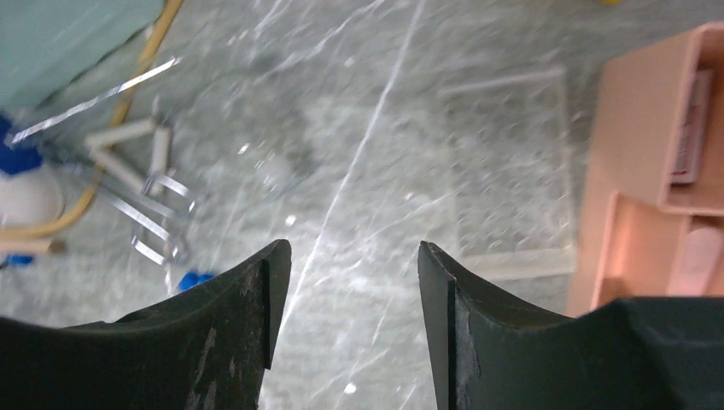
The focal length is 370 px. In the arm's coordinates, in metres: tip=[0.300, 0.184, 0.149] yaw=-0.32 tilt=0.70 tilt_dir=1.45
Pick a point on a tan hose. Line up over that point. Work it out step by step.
Tan hose: pixel (16, 234)
Where the gripper would land: (393, 193)
Offset right in the picture ≈ -0.354 m
Offset up in the picture ≈ -0.047 m
Picture right, in the arm's axes = (cos(yaw), sin(yaw)) = (cos(-0.32), sin(-0.32)) = (0.949, -0.315)
Picture up, in the arm's axes = (-sin(yaw), cos(yaw)) = (0.315, 0.949)
Move = offset right * picture right + offset up * picture up = -0.354 * (0.949, -0.315) + (-0.047) * (0.315, 0.949) = (-0.351, 0.067) m
Target = tip + move = (0.300, 0.184) + (-0.351, 0.067) = (-0.051, 0.251) m
Distance to move = sqrt((-0.351)^2 + 0.067^2) = 0.357 m
Lined up already (within 0.02 m)? 0.357 >= 0.02, so no
